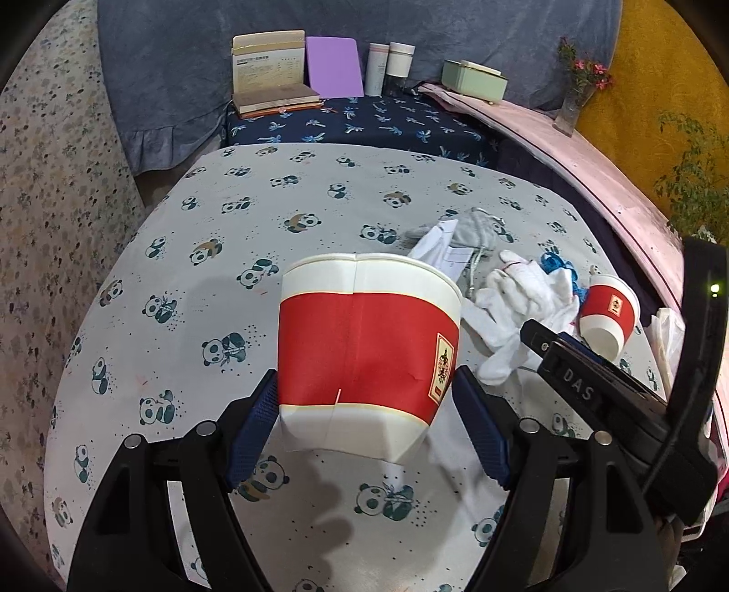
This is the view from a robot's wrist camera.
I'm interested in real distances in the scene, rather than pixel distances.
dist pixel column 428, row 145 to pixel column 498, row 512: 27.0 inches
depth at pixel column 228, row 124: 21.0 inches
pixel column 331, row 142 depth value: 18.9 inches
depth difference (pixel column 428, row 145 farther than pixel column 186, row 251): 14.0 inches
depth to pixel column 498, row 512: 5.1 inches
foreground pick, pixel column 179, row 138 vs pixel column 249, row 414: pixel column 249, row 414
